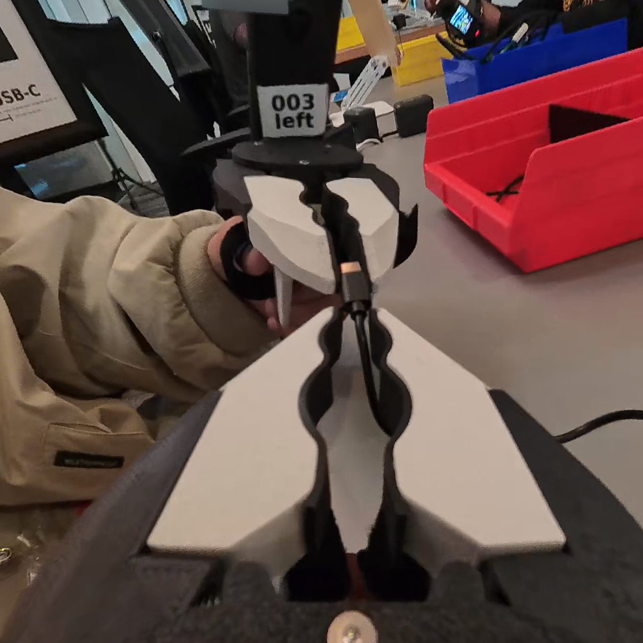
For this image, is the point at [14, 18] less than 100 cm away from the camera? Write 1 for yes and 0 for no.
1
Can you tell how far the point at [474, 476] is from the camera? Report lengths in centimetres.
about 7.0 cm
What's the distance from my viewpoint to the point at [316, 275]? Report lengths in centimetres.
about 15.1 cm
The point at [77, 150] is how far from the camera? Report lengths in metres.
about 4.325 m
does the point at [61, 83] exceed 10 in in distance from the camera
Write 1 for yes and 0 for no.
1
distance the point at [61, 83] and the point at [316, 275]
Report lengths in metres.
about 0.561 m
